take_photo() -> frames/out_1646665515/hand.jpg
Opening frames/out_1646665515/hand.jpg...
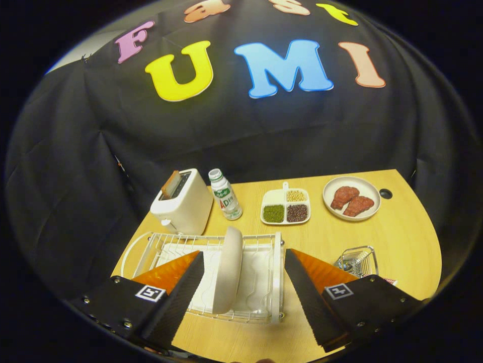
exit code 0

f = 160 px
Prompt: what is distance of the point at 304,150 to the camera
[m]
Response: 0.660 m.

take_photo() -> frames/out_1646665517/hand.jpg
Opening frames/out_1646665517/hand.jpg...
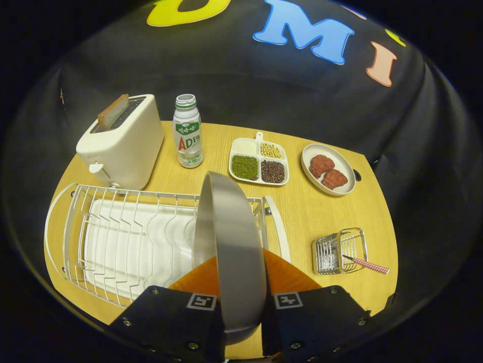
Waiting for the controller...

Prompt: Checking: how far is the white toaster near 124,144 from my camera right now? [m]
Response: 0.211 m.

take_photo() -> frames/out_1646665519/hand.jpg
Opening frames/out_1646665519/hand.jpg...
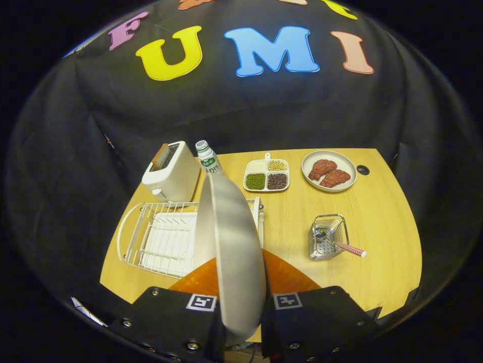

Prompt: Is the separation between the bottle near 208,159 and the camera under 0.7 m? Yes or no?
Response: Yes.

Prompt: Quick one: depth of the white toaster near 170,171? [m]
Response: 0.449 m.

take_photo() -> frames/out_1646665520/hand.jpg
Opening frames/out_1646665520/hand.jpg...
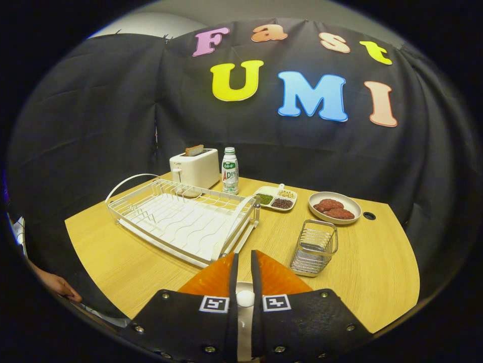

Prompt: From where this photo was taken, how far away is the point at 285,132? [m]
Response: 0.747 m.

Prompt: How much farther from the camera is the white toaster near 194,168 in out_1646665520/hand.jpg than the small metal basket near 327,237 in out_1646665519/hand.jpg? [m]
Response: 0.197 m.

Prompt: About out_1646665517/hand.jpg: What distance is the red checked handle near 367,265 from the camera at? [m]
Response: 0.189 m.

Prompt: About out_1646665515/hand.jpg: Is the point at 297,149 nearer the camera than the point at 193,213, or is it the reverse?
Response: The point at 193,213.

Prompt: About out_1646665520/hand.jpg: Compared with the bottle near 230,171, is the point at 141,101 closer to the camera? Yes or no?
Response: No.

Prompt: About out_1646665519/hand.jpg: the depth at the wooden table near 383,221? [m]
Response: 0.339 m.

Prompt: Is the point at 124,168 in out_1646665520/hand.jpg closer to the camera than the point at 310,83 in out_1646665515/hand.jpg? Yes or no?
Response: No.

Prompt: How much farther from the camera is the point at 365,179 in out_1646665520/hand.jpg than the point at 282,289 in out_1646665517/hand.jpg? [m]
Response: 0.592 m.

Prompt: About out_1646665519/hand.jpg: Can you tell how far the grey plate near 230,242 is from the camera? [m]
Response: 0.082 m.

